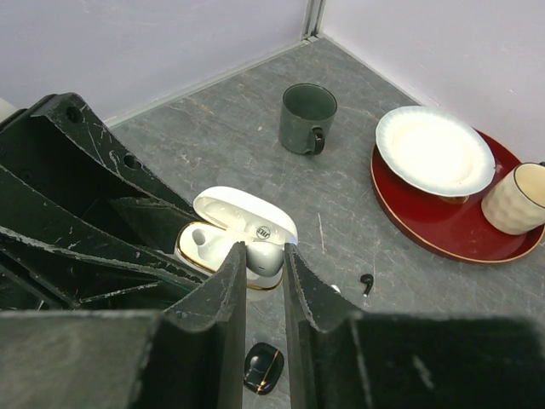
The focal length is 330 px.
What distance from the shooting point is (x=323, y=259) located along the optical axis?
487 millimetres

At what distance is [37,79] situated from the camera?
0.514 meters

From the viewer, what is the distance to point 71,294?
155mm

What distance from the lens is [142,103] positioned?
0.647 meters

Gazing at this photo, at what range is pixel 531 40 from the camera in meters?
0.536

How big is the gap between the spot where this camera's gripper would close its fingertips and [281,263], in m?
0.009

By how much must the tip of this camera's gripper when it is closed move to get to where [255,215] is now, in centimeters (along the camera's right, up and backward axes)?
(-0.5, 1.6, -1.1)

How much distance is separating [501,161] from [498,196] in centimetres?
13.5

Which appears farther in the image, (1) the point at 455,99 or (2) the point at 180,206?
(1) the point at 455,99

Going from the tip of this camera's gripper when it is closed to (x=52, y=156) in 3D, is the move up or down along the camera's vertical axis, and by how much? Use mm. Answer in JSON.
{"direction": "up", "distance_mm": 44}

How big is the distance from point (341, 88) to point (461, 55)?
230 millimetres

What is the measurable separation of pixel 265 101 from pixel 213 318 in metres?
0.626

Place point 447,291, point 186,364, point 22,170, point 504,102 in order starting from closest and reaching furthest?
point 186,364
point 22,170
point 447,291
point 504,102

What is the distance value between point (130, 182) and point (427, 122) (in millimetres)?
601

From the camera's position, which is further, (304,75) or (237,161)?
(304,75)

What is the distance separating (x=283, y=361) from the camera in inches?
15.54

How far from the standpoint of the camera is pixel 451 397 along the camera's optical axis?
2.9 cm

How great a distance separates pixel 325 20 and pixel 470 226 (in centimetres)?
59.4

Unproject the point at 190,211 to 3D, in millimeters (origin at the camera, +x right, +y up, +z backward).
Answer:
(-41, -3, -169)

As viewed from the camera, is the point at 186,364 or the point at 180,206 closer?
the point at 186,364

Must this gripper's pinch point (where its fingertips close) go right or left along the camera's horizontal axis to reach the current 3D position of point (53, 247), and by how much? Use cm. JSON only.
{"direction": "left", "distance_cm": 8.6}

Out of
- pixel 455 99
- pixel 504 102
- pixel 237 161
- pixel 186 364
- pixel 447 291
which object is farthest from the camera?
pixel 455 99

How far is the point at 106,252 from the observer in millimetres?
143

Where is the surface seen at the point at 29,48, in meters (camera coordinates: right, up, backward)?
(-0.351, 0.228, -0.479)

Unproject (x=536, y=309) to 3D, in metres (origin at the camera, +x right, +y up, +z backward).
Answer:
(0.385, -0.152, -0.479)

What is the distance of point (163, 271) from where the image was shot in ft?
0.490

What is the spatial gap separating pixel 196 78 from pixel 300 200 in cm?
37.8
